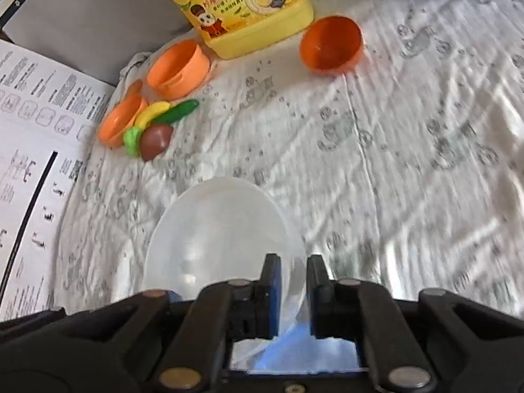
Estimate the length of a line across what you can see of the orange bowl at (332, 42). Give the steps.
Actual size ~ 6.4 cm
Edges: (300, 45), (362, 45)
Size in pixels = 362 - 300 = 62 px
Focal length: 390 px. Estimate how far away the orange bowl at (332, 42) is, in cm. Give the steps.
Depth = focal length * actual size / size in pixels = 390 * 6.4 / 62 = 40.3 cm
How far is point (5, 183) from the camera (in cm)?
52.4
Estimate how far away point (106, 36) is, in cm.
66.6
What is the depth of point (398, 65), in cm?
36.4
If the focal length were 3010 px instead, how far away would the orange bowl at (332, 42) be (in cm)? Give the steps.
Depth = focal length * actual size / size in pixels = 3010 * 6.4 / 62 = 310.7 cm
